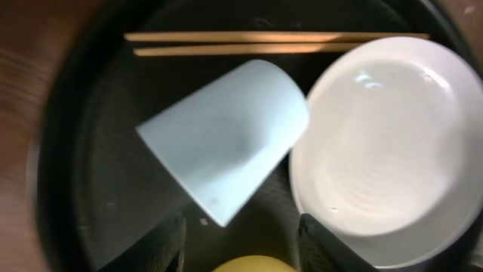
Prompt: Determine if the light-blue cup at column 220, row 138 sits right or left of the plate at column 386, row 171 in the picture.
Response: left

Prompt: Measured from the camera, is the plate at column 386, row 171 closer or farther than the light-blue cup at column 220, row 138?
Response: farther

